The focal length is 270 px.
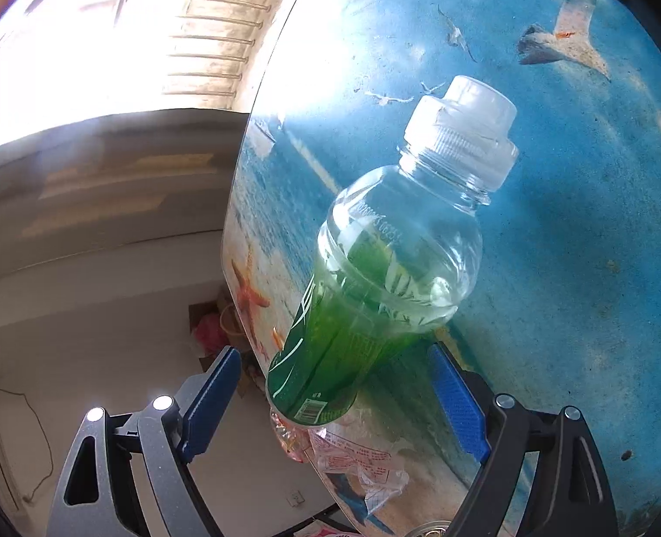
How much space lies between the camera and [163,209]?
976 mm

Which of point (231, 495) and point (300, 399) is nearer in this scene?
point (300, 399)

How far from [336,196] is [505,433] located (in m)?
0.173

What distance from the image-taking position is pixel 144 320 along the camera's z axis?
40.29 inches

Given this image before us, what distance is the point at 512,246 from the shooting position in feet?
0.318

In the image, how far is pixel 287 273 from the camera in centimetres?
26.3

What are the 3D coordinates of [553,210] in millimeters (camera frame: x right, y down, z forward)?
(90, -25, 79)

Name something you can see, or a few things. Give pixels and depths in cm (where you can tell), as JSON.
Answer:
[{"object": "wrapper", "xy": [357, 465]}, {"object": "bottle", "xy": [378, 278], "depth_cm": 8.9}]

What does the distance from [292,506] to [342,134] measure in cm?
171.8

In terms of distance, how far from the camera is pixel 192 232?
117.2 centimetres

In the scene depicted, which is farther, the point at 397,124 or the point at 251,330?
the point at 251,330

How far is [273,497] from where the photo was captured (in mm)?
1060

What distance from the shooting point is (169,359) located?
1.278 m

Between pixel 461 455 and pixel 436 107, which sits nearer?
pixel 436 107

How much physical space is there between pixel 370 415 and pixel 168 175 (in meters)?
1.029

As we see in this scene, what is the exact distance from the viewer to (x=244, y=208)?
34.0 centimetres

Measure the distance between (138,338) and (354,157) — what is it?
1.433m

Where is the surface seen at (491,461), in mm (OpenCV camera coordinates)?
(40, 47, 44)
